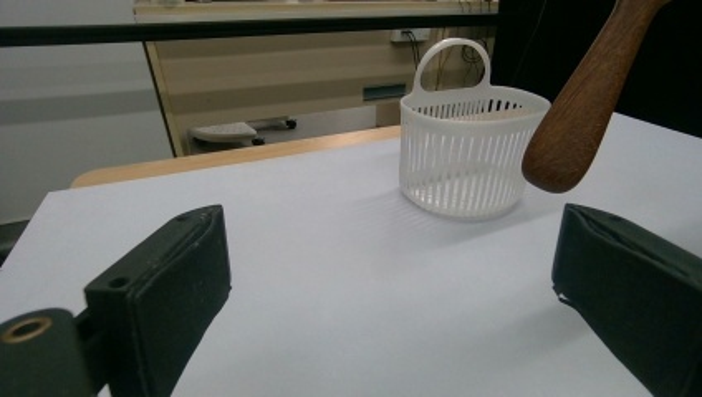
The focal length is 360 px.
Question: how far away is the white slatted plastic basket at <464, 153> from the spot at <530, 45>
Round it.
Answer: About 113 cm

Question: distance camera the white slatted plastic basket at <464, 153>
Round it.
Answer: About 29 cm

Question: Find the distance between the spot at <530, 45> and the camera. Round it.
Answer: About 118 cm

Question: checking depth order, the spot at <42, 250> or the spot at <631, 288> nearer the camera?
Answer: The spot at <631, 288>

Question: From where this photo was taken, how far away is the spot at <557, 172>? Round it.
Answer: About 18 cm

